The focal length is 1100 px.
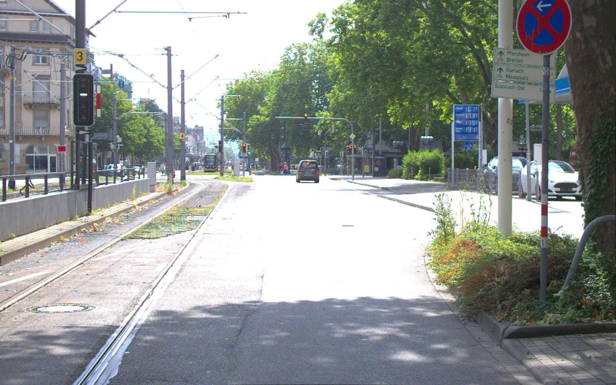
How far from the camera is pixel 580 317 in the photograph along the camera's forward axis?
958 cm

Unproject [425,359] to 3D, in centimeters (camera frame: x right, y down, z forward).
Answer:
(95, 135, 874)

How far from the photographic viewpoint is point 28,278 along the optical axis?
46.3 ft

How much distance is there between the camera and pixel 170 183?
50177 millimetres

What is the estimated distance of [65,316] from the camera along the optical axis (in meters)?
10.7

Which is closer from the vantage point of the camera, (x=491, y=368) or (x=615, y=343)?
(x=491, y=368)

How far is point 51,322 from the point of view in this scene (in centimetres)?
1023

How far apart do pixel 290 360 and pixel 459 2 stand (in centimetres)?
6139

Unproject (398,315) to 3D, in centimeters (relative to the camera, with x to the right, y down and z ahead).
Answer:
(95, 129, 1128)

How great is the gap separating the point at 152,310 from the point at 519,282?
369 cm

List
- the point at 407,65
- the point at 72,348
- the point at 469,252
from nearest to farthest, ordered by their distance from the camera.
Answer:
the point at 72,348 < the point at 469,252 < the point at 407,65

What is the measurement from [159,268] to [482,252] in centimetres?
453

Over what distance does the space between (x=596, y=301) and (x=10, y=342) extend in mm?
5087

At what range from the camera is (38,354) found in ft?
28.0

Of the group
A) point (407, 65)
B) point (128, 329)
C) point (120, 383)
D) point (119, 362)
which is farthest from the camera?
point (407, 65)

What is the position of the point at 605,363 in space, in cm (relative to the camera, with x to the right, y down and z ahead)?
(228, 132, 835)

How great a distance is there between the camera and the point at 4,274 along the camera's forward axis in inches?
574

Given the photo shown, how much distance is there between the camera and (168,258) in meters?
17.4

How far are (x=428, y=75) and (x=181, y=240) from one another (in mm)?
48793

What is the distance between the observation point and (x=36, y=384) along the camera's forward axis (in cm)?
747

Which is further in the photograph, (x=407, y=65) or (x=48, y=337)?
(x=407, y=65)

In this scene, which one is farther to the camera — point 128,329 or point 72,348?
point 128,329

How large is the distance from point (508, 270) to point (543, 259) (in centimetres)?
81
